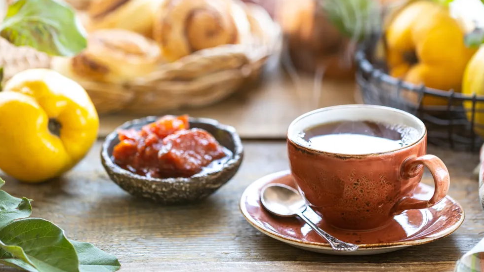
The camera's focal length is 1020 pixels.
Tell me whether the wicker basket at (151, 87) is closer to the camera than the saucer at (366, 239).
nope
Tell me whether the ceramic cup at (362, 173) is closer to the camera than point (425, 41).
yep
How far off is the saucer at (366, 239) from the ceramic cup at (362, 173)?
5.2 cm
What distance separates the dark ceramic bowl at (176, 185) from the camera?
76.2 cm
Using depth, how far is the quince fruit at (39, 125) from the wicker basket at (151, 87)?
19.8 cm
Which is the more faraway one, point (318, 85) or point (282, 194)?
point (318, 85)
